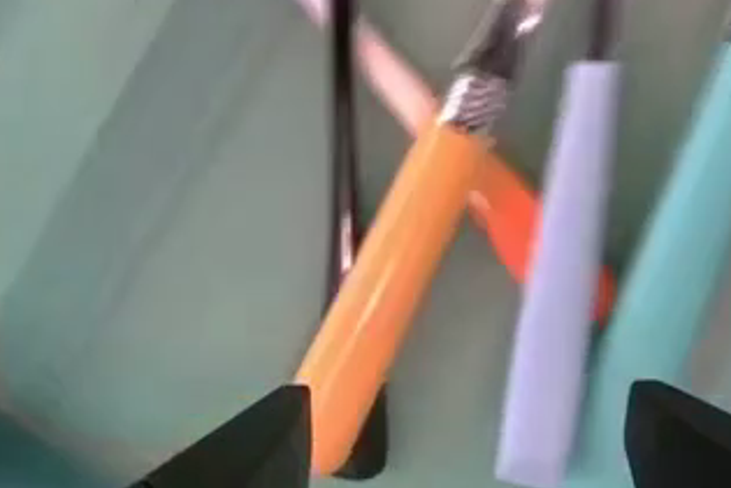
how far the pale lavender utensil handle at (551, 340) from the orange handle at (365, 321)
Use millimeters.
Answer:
approximately 37 millimeters
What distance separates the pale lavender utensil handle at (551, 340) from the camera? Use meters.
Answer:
approximately 0.145 meters
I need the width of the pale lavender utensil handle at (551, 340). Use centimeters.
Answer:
approximately 1.2 centimeters
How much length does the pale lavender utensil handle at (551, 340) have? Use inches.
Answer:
approximately 3.3 inches
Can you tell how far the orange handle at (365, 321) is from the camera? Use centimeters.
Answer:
approximately 15.1 centimeters
